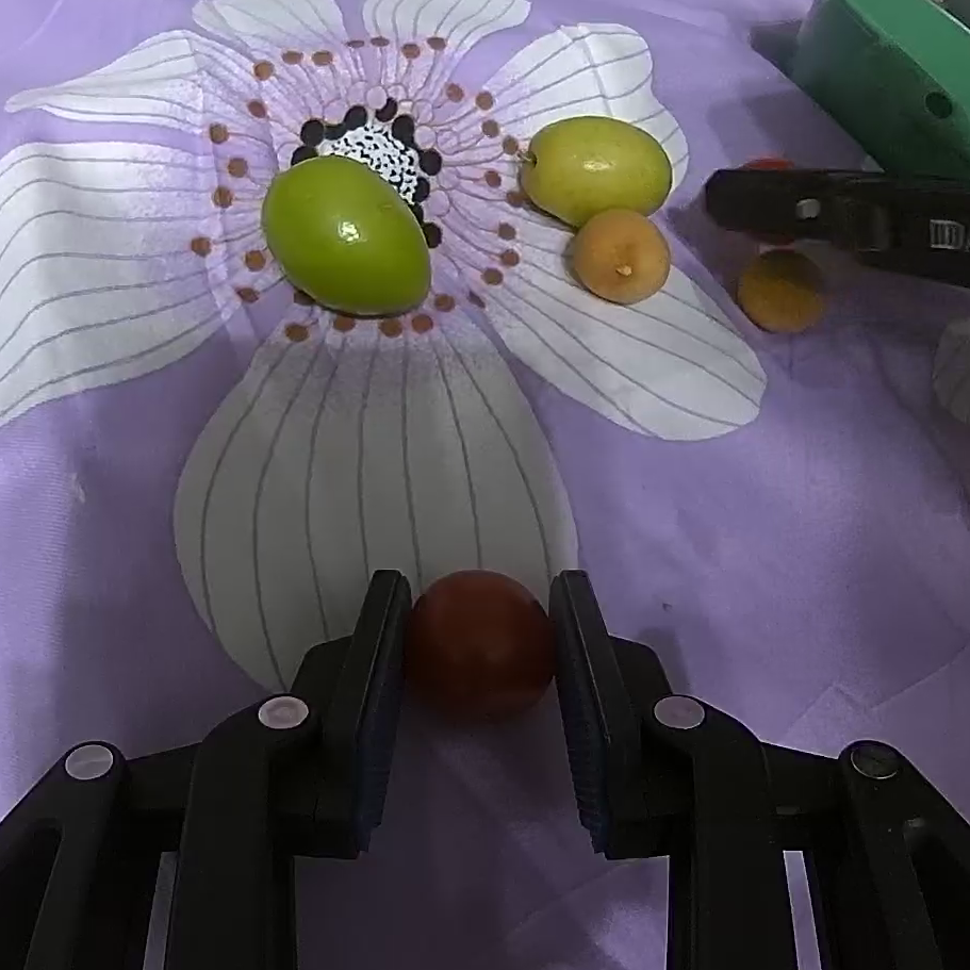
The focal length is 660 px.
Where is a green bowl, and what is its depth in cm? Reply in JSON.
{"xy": [922, 92], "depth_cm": 17.5}
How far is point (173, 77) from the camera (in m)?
0.15
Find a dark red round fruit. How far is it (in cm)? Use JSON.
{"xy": [478, 640], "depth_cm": 10.3}
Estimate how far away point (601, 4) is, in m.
0.23
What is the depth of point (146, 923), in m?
0.05
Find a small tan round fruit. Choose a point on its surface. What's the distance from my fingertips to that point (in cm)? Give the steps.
Where the fingertips would meet: at (483, 592), depth ≈ 13.1 cm
Small tan round fruit: at (621, 256), depth ≈ 16.6 cm
Forward = object depth - fingertip depth = 16.6 - 13.1 = 3.5 cm
Right of the fingertips ≈ 3.6 cm
Down from the fingertips ≈ -7.8 cm
Total distance = sqrt(forward^2 + right^2 + down^2) = sqrt(3.5^2 + 3.6^2 + (-7.8)^2) = 9.3 cm
